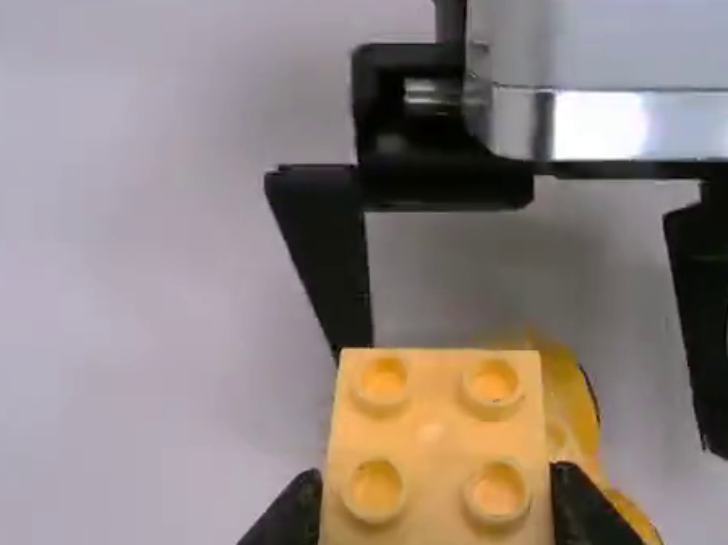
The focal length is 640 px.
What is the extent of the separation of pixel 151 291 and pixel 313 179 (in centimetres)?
12.3

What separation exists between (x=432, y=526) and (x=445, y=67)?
10.0cm

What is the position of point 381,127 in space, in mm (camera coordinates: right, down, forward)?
(5, -35, 154)

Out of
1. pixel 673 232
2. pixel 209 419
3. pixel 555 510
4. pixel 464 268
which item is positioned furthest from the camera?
pixel 464 268

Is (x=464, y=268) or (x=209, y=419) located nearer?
(x=209, y=419)

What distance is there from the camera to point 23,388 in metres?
0.22

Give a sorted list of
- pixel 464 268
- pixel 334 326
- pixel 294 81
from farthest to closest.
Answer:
pixel 294 81, pixel 464 268, pixel 334 326

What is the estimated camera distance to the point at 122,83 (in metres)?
0.29

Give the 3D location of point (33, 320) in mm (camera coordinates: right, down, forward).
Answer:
(-116, 17, 236)

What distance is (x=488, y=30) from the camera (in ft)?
0.40

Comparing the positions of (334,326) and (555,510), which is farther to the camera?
(334,326)

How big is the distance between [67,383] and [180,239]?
0.209ft

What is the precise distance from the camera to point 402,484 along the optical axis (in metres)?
0.08

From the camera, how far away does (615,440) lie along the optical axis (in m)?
0.20

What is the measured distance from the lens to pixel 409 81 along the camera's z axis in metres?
0.14

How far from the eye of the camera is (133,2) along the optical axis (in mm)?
324

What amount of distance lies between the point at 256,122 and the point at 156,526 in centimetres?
16.3

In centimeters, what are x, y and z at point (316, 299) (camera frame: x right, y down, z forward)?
(-1.0, 0.6, 14.7)

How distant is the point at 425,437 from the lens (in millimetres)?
89

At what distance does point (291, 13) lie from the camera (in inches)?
12.32

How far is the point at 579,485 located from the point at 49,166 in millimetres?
257

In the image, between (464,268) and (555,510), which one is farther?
(464,268)

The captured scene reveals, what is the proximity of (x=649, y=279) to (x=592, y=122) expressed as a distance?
130 mm
